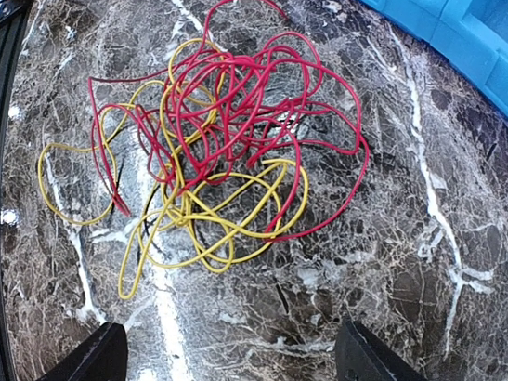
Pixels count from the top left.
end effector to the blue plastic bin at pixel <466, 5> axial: 9.0 cm
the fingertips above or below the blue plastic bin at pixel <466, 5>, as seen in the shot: below
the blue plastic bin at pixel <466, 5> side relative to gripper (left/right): right
